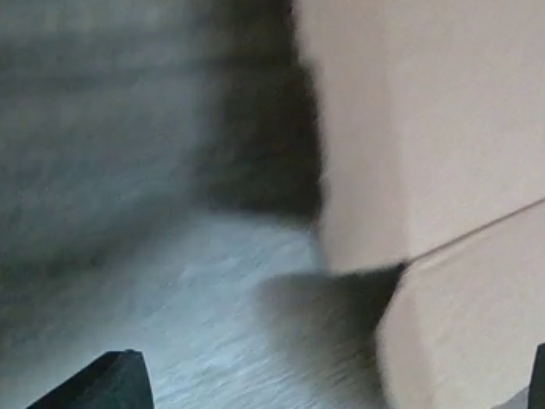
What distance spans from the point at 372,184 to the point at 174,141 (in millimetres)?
53

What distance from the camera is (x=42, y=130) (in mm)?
112

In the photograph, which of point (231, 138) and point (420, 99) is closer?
point (231, 138)

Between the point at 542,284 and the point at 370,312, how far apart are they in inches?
2.76

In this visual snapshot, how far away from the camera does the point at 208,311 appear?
13.5 cm

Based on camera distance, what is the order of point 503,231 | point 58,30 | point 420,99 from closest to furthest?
1. point 58,30
2. point 420,99
3. point 503,231

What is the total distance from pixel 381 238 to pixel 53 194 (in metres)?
0.080

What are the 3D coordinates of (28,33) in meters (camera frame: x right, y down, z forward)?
(-0.042, -0.030, 0.108)

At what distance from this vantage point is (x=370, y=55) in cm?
14.5

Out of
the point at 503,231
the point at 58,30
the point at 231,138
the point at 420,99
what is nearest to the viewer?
the point at 58,30

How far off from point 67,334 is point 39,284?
0.037 ft

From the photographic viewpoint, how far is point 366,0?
14.2 cm

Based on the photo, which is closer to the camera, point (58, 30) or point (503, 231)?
point (58, 30)

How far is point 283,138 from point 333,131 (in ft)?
0.044

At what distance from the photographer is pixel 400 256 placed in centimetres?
16.0

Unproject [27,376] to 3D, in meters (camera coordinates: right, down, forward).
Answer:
(-0.044, 0.031, 0.118)

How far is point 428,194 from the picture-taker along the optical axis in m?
0.162

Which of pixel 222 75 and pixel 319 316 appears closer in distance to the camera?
pixel 222 75

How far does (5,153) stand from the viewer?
0.110 m

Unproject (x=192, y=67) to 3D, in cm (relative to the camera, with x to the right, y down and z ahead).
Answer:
(-1.6, -2.8, 12.4)

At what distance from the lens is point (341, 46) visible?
0.462ft

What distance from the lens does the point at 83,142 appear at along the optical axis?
11.6cm

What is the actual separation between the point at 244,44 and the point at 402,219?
6.3cm
